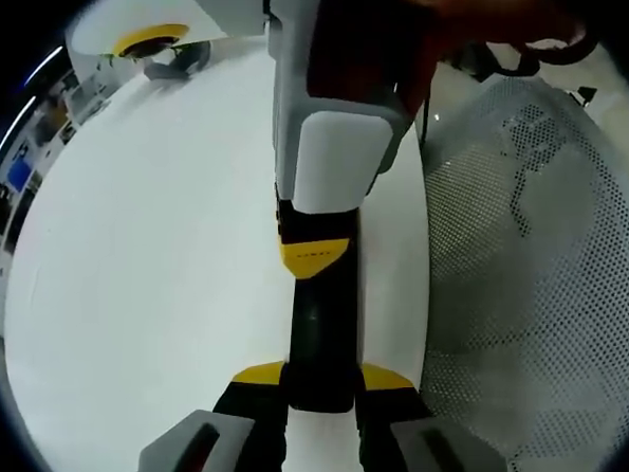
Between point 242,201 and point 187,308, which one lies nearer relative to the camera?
point 187,308

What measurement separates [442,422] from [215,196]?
206 mm

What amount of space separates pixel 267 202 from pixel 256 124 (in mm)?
114

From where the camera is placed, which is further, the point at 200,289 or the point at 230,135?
the point at 230,135

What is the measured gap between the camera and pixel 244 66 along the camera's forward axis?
330 millimetres

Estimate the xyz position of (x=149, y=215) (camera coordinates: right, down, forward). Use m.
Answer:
(-0.160, -0.023, 0.174)

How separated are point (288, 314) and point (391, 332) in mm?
67

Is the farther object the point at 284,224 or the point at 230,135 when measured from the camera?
the point at 230,135

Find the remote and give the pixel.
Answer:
(320, 320)

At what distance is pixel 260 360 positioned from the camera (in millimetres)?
121

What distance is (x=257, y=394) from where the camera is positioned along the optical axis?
6.6 cm

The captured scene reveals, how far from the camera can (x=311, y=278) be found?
0.435ft

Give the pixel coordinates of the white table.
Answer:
(144, 298)

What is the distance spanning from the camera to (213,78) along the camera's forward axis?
1.026 feet

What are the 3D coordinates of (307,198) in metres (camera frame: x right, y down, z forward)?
(-0.002, -0.010, 0.057)

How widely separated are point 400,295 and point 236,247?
120 millimetres

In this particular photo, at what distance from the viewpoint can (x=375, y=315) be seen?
132 millimetres

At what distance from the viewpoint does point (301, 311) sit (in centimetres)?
12.6

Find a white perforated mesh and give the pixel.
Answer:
[524, 298]

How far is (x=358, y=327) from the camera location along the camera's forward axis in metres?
0.130
